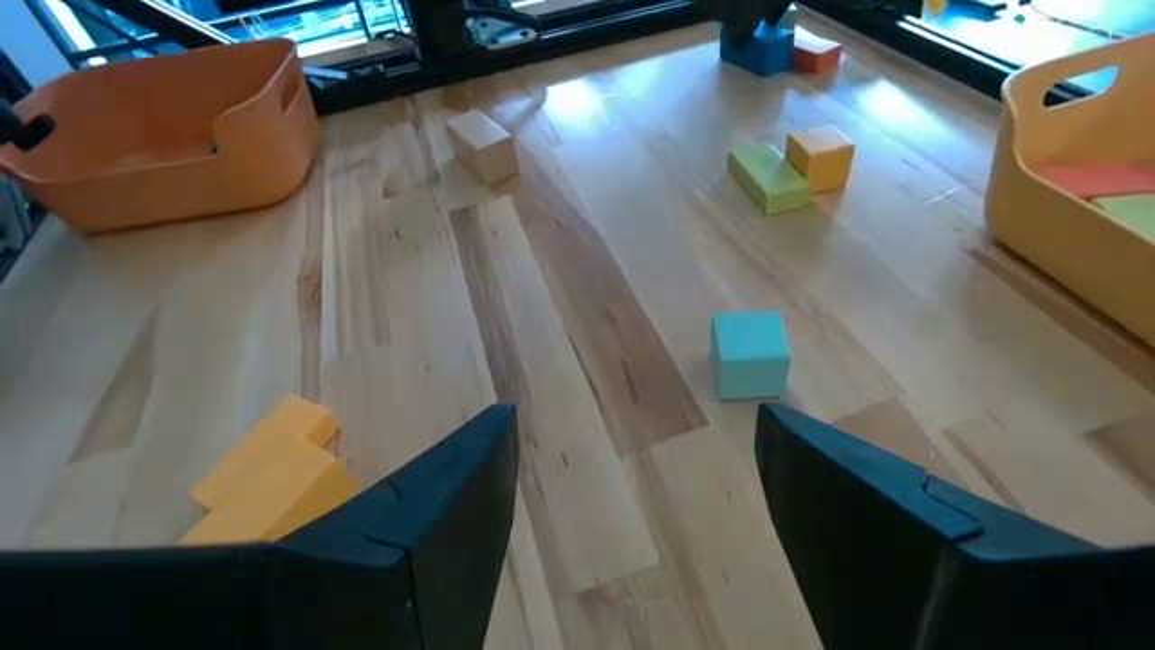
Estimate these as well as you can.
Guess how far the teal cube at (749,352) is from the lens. 10 inches.
